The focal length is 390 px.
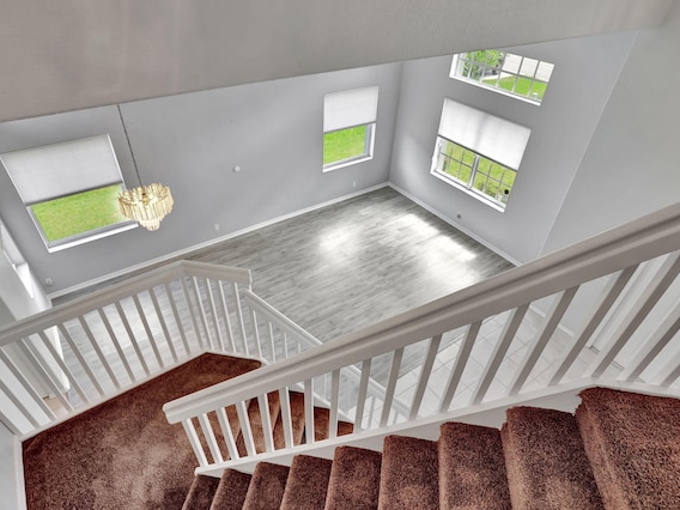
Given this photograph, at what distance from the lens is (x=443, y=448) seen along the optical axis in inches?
54.4

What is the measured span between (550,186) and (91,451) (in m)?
5.53

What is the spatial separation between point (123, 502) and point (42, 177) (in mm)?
3846

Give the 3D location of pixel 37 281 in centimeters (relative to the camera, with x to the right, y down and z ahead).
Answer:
(-376, 34, 504)

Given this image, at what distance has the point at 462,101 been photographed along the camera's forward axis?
5.89 m

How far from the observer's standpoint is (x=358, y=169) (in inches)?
289

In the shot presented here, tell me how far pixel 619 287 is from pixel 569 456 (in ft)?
1.85

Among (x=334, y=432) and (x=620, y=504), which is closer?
(x=620, y=504)

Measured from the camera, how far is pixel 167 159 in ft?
17.3

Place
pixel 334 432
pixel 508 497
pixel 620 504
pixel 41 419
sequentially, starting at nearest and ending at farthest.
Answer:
pixel 620 504 → pixel 508 497 → pixel 334 432 → pixel 41 419

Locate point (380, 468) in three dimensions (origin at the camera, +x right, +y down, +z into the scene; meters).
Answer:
(0.17, 0.88, 1.62)

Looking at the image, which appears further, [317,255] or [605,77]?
[317,255]

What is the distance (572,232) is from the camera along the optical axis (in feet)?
14.1

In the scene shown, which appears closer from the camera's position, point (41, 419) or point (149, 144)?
point (41, 419)

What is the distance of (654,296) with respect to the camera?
995mm

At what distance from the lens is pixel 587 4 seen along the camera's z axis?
2.48 m

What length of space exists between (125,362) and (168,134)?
3.50 m

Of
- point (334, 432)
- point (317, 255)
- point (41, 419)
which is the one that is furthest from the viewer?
point (317, 255)

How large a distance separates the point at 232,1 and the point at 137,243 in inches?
193

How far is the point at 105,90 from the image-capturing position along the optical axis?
4.50 feet

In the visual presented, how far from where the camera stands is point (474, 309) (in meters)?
1.10

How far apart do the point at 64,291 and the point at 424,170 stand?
228 inches

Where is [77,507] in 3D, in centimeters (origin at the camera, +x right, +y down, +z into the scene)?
(-144, 139, 222)
